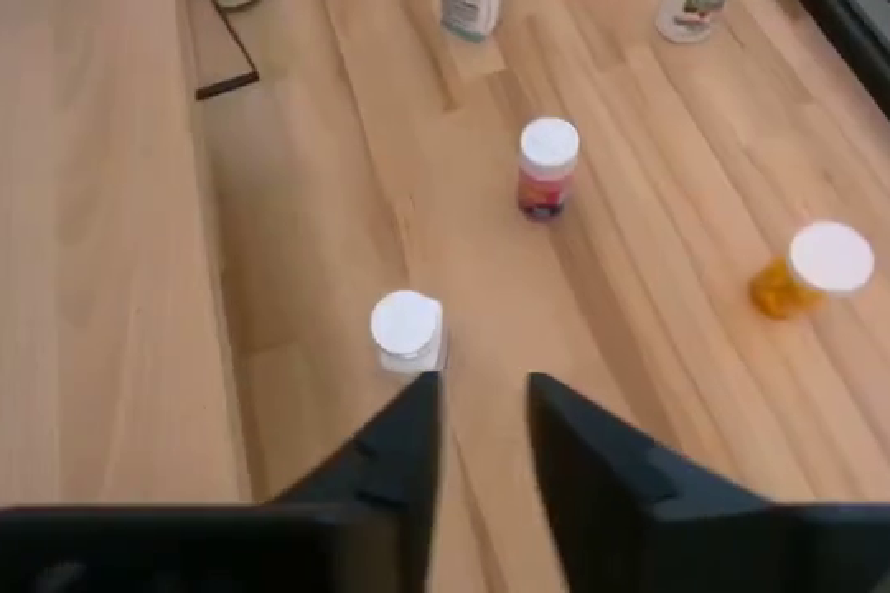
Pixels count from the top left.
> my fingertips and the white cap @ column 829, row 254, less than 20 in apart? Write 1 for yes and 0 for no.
1
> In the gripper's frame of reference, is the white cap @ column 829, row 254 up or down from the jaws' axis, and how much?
down by 1.1 in
